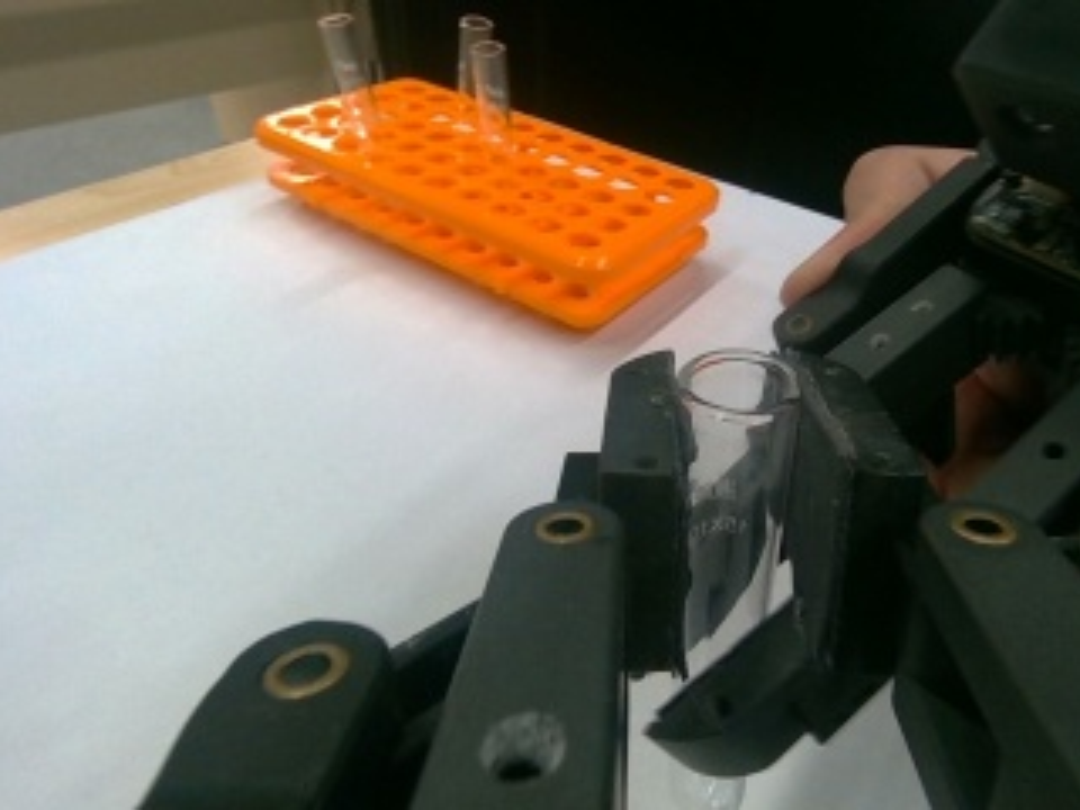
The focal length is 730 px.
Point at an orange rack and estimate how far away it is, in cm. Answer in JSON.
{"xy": [558, 217], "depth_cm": 35.3}
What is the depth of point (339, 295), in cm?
36.8
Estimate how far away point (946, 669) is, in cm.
7.1
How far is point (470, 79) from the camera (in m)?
0.372
